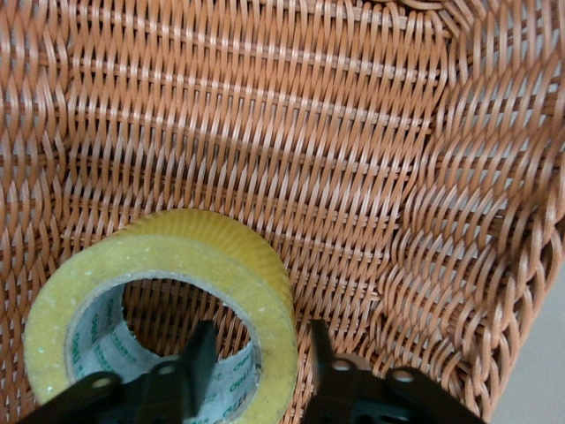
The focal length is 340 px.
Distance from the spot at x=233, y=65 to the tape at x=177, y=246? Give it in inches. Roughly 3.5 in
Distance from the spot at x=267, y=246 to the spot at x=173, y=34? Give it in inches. Roughly 4.2 in
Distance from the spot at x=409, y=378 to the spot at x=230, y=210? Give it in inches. Roughly 4.3 in
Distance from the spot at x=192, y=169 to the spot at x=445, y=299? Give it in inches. Roughly 5.1 in
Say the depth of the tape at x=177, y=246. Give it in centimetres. Roughly 12.2 cm
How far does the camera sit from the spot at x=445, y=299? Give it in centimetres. Roughly 14.2 cm
